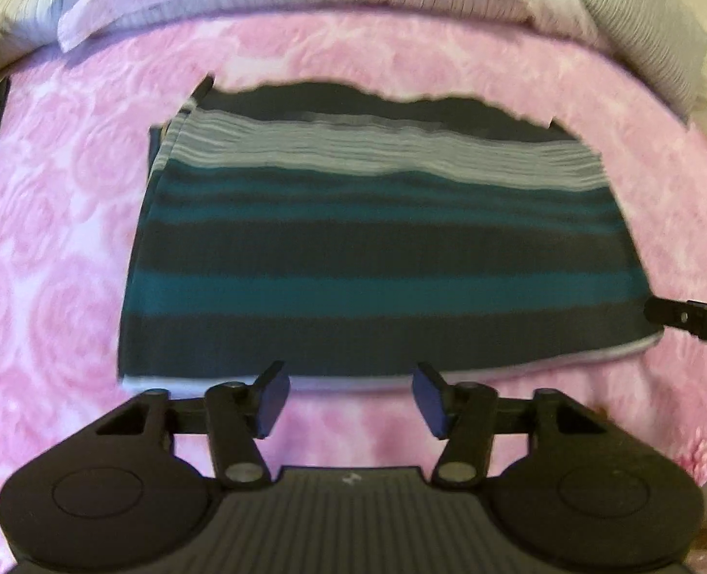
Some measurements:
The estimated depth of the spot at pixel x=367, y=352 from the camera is 0.242 metres.
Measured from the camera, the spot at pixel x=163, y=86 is 0.343 metres away.
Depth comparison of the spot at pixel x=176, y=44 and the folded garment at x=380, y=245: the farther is the spot at pixel x=176, y=44.
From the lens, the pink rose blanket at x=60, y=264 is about 0.250 metres away.
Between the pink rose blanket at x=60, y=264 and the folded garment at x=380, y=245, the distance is 0.288 metres.
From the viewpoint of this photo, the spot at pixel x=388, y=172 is 0.297 metres away.
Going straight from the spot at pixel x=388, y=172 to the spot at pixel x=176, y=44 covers 0.373 metres.
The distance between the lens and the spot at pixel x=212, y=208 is 0.255 metres.
